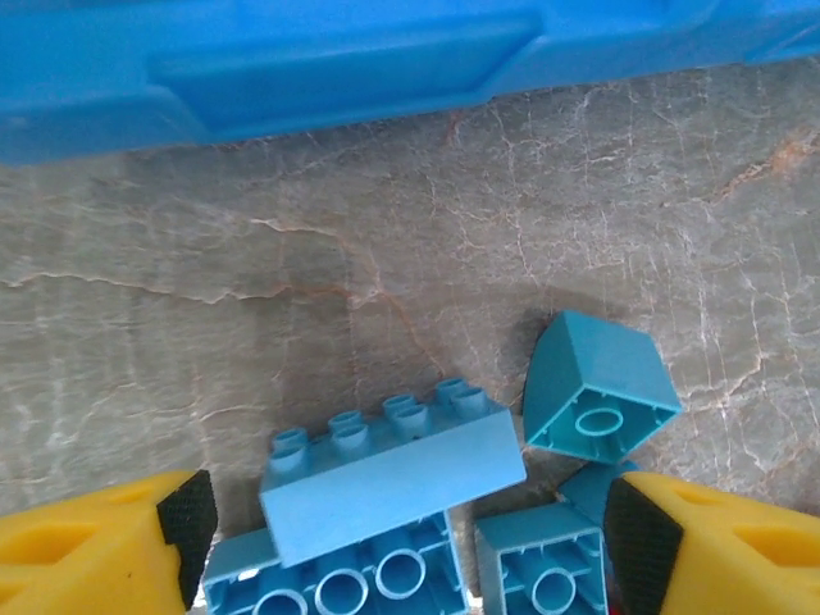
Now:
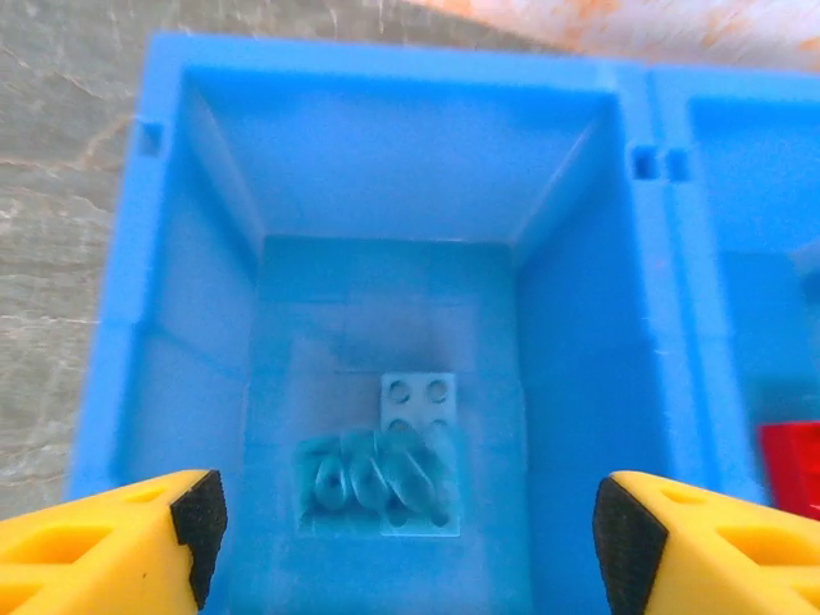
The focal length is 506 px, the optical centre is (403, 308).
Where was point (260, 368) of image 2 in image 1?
out of view
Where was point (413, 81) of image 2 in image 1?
out of view
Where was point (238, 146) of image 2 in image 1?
out of view
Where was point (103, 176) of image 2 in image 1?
out of view
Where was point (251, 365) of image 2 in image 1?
out of view
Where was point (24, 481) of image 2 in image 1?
out of view
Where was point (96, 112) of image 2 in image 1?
out of view
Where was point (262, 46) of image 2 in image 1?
out of view
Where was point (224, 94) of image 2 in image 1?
out of view
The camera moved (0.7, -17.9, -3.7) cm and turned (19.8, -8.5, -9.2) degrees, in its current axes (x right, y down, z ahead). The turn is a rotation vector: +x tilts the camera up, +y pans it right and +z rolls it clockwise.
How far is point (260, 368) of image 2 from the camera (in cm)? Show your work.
Same point in image 1: out of view, so can't triangulate
Estimated depth ≈ 23.0 cm
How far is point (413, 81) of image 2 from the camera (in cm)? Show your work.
Same point in image 1: out of view, so can't triangulate
Estimated depth ≈ 15.2 cm
